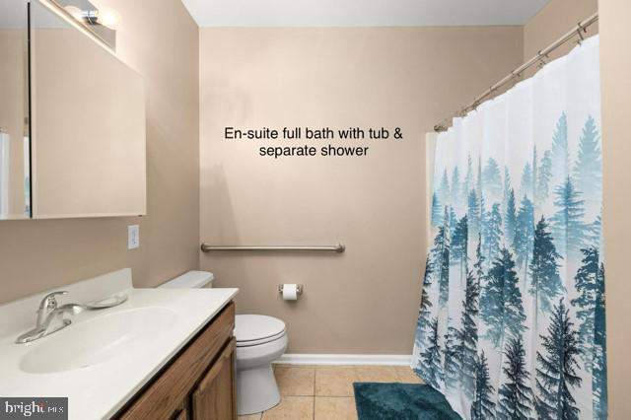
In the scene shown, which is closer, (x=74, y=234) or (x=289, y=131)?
(x=74, y=234)

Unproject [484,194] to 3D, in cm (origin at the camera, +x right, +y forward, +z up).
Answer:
(83, 150, 7)

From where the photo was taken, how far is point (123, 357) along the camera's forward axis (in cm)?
76

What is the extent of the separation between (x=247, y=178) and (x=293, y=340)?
1215 mm

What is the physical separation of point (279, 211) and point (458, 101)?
1511mm

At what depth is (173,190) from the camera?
1.82m

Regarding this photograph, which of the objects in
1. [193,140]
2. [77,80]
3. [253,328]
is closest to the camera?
[77,80]

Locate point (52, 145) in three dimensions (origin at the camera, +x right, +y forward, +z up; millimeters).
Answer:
(-801, 938, 197)

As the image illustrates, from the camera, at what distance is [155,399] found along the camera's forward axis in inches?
28.8

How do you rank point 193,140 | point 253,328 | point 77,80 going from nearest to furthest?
point 77,80 → point 253,328 → point 193,140

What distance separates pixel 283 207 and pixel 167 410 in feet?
5.02

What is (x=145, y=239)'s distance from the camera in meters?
1.54

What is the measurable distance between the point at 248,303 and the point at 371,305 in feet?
2.90

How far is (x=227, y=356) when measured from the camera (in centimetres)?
125

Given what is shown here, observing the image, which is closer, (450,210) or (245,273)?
(450,210)

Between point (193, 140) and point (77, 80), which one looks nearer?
point (77, 80)

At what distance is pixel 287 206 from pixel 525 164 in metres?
1.43

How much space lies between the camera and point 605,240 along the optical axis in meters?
0.74

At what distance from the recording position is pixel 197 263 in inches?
85.7

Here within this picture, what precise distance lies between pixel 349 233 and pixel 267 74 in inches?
50.5

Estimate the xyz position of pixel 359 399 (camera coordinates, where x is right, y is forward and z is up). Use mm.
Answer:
(258, 1808, -1115)

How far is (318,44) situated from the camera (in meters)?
2.21

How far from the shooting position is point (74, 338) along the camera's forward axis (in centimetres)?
94
